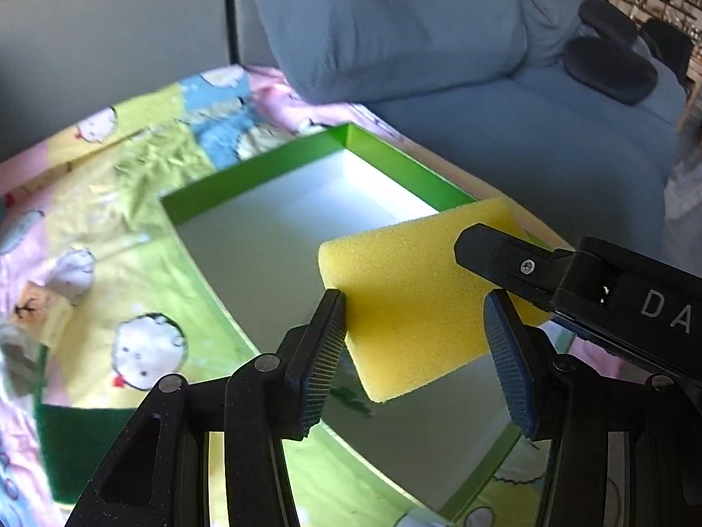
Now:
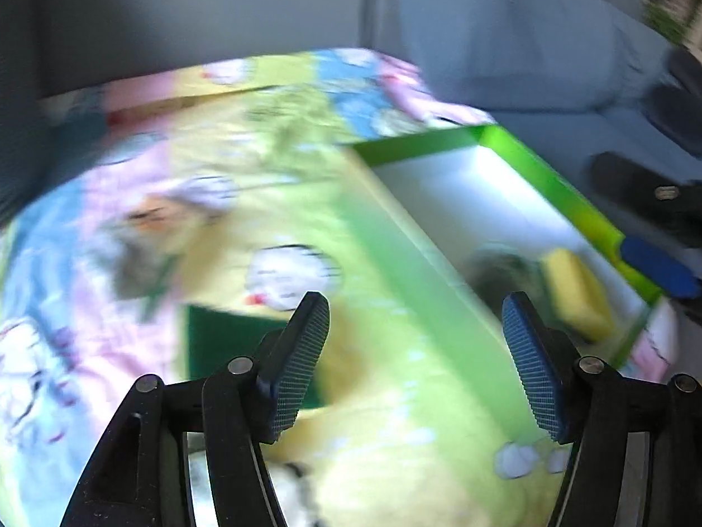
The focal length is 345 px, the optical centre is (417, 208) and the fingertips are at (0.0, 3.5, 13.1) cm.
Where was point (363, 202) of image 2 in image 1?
[187, 260]
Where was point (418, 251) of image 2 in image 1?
[225, 316]
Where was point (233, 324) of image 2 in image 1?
[86, 419]
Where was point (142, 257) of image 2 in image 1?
[20, 354]
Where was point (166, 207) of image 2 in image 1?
[38, 295]
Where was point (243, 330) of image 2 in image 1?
[95, 425]
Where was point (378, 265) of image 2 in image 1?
[222, 326]
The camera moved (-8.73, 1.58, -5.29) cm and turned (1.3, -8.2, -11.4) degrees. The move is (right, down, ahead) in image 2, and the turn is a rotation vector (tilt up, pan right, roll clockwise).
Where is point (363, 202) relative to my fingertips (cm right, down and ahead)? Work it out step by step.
Match in image 1: (187, 260)
Lens distortion: too large to triangulate
Depth ≈ 26.3 cm
Right of the camera = (x - centre x) × depth / focal length = (363 - 417) × 26.3 / 345 = -4.1 cm
Down from the camera = (y - centre y) × depth / focal length = (202 - 208) × 26.3 / 345 = -0.5 cm
Offset = (right, down, depth) - fingertips = (-4.1, -0.5, 26.3) - (0.0, 3.5, 13.1) = (-4.1, -4.0, 13.2) cm
Is that point where the fingertips would close? no
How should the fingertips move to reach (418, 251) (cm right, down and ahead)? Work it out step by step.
Match in image 1: (225, 316)
Lens distortion: too large to triangulate
Depth ≈ 22.3 cm
Right of the camera = (x - centre x) × depth / focal length = (418 - 417) × 22.3 / 345 = 0.1 cm
Down from the camera = (y - centre y) × depth / focal length = (251 - 208) × 22.3 / 345 = 2.8 cm
Offset = (right, down, depth) - fingertips = (0.1, 2.8, 22.3) - (0.0, 3.5, 13.1) = (0.1, -0.7, 9.2) cm
Is that point where the fingertips would close? no
